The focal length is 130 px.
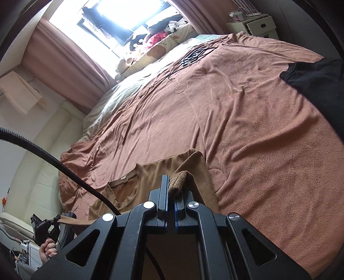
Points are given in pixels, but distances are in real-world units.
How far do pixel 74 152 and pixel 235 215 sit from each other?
48.20 inches

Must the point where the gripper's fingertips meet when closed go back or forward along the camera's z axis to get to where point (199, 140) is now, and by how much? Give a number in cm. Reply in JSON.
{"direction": "forward", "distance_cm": 14.3}

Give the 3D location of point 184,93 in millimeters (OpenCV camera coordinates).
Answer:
(45, -165, 415)

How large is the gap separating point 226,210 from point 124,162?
366 millimetres

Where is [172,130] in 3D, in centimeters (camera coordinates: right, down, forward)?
(0.6, -3.7, 35.6)

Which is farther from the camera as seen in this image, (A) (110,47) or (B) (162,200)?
(A) (110,47)

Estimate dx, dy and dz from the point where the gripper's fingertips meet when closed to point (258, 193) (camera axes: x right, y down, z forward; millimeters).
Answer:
(116, 28, 16)

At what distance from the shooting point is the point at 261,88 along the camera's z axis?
8.89 inches

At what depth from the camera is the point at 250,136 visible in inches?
7.83

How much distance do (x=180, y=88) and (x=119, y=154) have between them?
0.34 meters

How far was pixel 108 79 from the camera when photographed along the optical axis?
1.31 metres

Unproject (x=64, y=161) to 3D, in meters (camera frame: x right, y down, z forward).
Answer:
(-0.900, 0.143, 0.909)

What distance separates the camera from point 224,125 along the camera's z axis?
247 millimetres

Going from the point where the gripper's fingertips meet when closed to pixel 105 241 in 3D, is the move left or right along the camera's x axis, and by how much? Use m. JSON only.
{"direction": "left", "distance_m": 0.035}

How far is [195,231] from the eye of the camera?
7.3 cm

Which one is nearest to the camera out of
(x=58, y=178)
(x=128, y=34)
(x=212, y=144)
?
(x=212, y=144)

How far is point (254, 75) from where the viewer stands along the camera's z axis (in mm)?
256

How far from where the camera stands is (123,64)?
132.8cm

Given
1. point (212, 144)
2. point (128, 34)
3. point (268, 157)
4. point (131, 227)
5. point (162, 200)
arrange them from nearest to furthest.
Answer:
point (131, 227)
point (162, 200)
point (268, 157)
point (212, 144)
point (128, 34)

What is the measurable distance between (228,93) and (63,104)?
1.96 meters

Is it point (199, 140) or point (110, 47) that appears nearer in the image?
point (199, 140)

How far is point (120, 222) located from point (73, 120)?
1.89 metres

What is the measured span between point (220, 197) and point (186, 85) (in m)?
0.37

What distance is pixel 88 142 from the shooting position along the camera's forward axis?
3.365 feet

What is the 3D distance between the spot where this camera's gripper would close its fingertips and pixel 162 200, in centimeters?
3.5

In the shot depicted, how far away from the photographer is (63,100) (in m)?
1.34

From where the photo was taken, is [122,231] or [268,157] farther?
[268,157]
